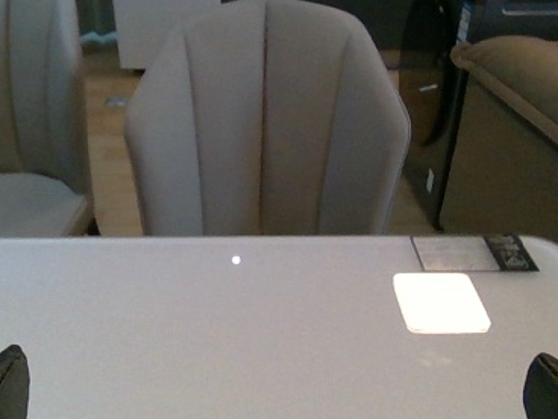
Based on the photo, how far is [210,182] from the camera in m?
1.073

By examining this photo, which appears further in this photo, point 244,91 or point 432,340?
point 244,91

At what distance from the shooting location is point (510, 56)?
1.614m

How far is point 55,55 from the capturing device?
4.104 ft

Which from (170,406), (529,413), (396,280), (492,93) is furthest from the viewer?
(492,93)

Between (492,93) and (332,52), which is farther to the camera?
(492,93)

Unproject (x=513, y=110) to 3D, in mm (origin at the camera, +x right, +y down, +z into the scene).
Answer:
(580, -246, 1566)

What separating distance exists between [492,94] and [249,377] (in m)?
1.341

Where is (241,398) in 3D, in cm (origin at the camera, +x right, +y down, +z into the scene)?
(-3.5, 17.5, 55.2)

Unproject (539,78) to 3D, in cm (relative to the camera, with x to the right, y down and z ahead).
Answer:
(60.7, -30.6, 148.2)

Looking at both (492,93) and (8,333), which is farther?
(492,93)

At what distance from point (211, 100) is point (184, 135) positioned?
75 millimetres

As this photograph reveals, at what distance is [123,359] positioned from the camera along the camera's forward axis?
1.934ft

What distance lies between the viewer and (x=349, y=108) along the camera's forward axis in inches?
40.34

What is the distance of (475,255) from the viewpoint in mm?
766

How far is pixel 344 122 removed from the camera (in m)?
1.034

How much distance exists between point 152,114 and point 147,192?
0.129 meters

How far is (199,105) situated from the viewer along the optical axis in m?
1.026

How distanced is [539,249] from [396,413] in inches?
13.86

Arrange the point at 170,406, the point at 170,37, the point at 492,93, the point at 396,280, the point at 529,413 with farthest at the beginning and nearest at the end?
the point at 492,93 → the point at 170,37 → the point at 396,280 → the point at 170,406 → the point at 529,413

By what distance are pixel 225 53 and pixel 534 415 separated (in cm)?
96.8

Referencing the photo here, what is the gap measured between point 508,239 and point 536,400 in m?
0.745

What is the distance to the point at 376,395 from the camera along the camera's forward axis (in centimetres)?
56.7
